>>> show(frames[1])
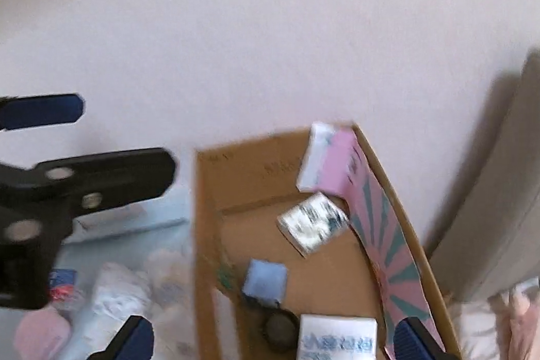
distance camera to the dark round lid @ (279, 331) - 25.5 centimetres
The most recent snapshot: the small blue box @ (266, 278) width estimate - 3.6 centimetres
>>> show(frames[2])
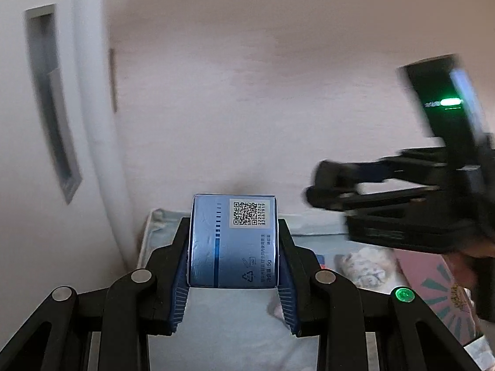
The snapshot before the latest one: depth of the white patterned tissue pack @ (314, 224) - 31.0 centimetres
